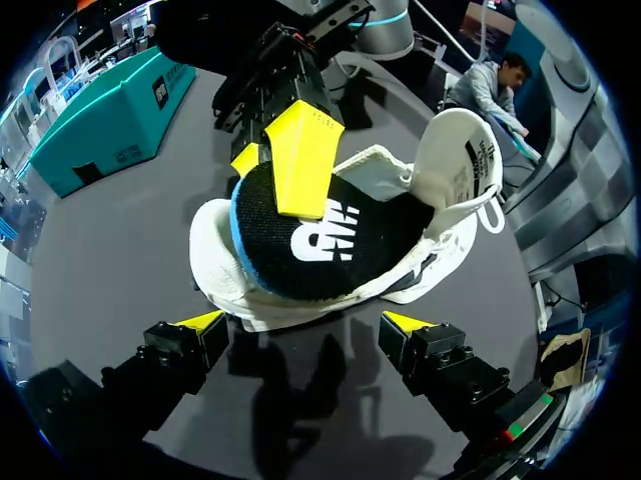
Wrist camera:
- How much farther from the camera is the surface at (x=381, y=115) than the surface at (x=274, y=151), in inches? Roughly is fine. Leave out the unit.
= 11
- How much farther from the camera is the surface at (x=355, y=338) than the surface at (x=254, y=172), in inches? Roughly is fine. Leave out the unit.
= 4
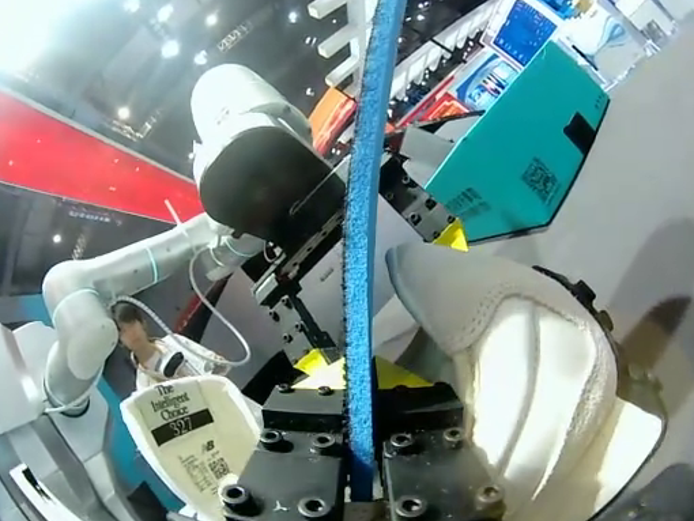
- How much farther from the camera is the surface at (x=467, y=193) than the surface at (x=415, y=423), in inches? Roughly is fine. Leave out the unit.
= 12
- How much farther from the camera is the surface at (x=547, y=74) than the surface at (x=189, y=387), in inches? Roughly is fine. Leave out the unit.
= 6
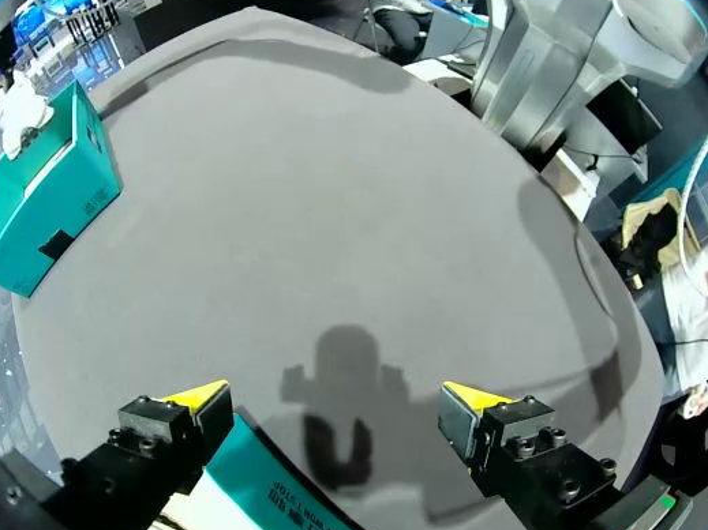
- How much farther from the camera is the surface at (x=123, y=166) than the surface at (x=158, y=344), in inches? Roughly is fine. Leave out the unit.
= 4
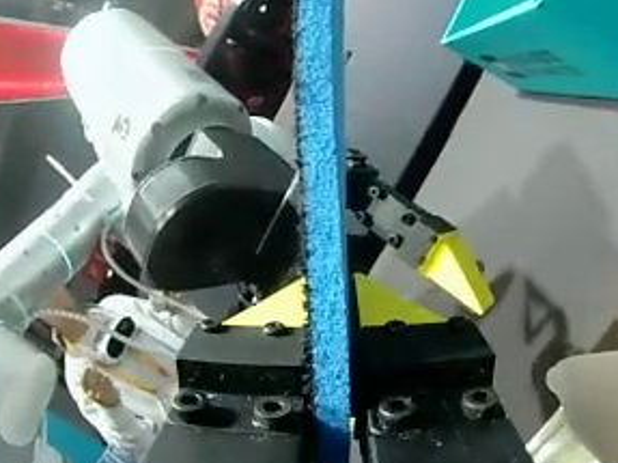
- How much farther from the camera is the surface at (x=11, y=203) than the surface at (x=336, y=337), in inches? Roughly is fine. Leave out the unit.
= 225
